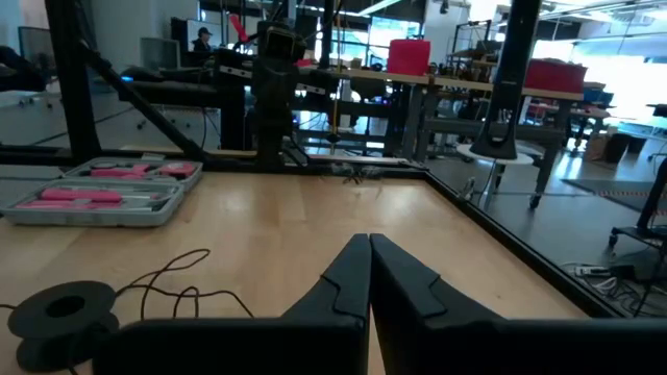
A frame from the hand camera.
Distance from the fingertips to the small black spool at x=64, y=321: 0.28 m.
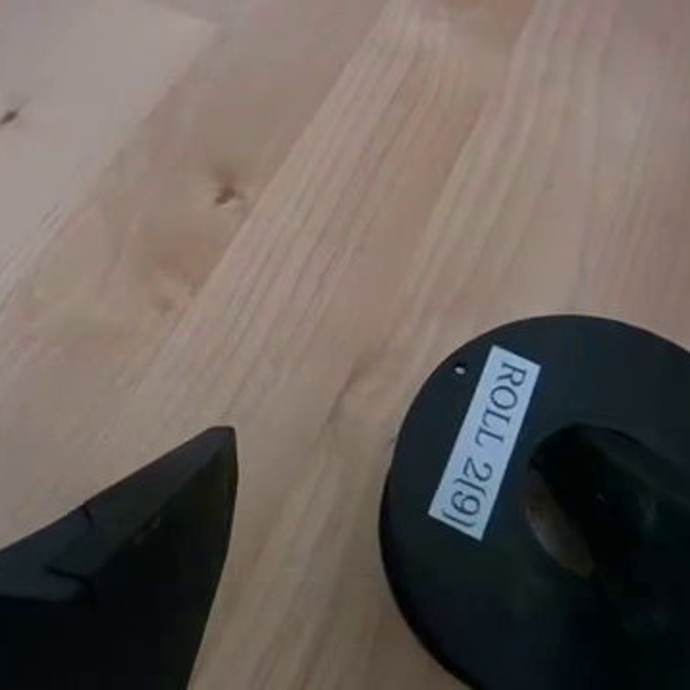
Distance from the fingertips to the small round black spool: 0.03 m.
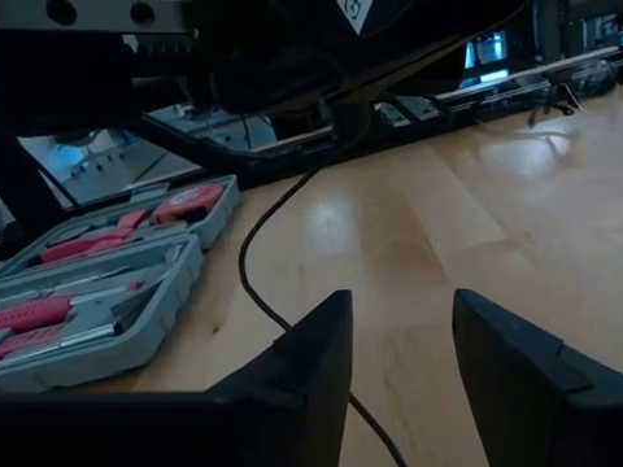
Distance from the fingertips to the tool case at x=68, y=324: 0.24 m.
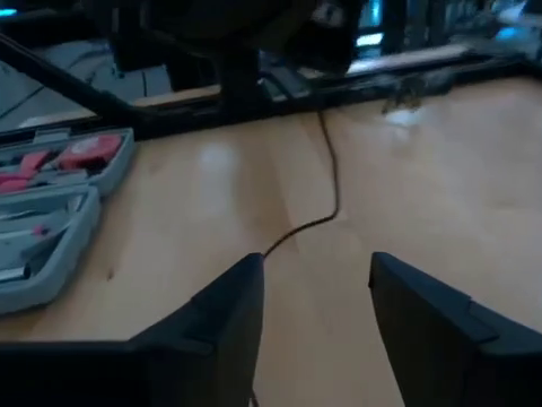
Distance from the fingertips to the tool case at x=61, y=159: 0.36 m.
